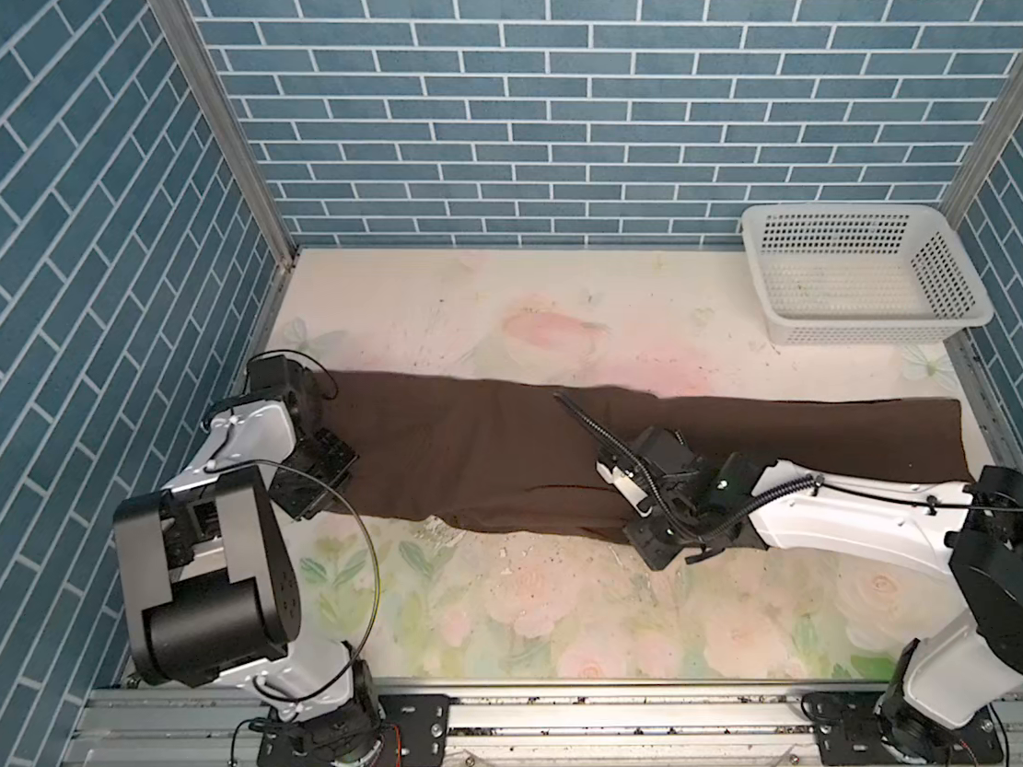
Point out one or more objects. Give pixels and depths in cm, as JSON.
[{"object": "white plastic basket", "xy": [856, 273], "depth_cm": 120.2}, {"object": "aluminium front rail", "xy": [668, 738], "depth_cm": 76.1}]
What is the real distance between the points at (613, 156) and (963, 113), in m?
0.550
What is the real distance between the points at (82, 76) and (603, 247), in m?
0.805
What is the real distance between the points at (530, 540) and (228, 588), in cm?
48.6
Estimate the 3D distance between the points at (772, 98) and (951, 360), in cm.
51.2
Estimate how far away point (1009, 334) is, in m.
1.061
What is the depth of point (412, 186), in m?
1.164
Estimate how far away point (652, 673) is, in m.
0.794
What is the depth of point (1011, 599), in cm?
44.1
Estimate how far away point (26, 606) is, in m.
0.682
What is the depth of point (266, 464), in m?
0.491
